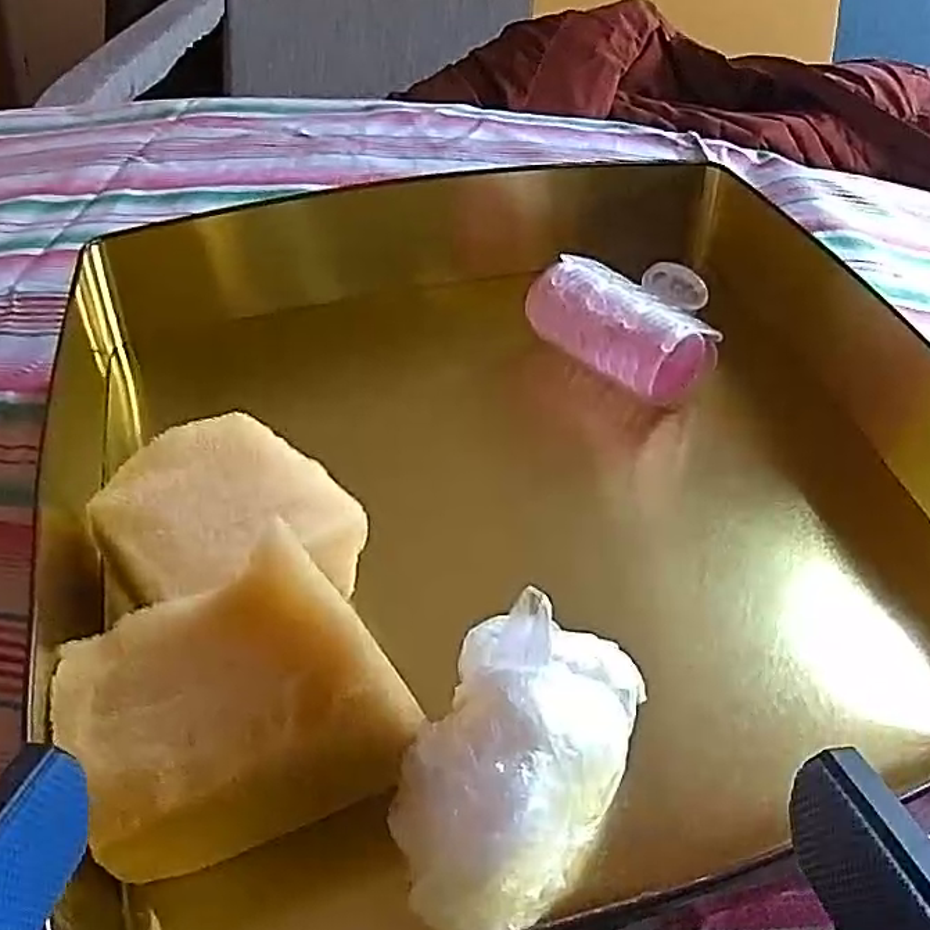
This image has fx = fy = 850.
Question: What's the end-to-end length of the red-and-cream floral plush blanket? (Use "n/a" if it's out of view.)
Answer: n/a

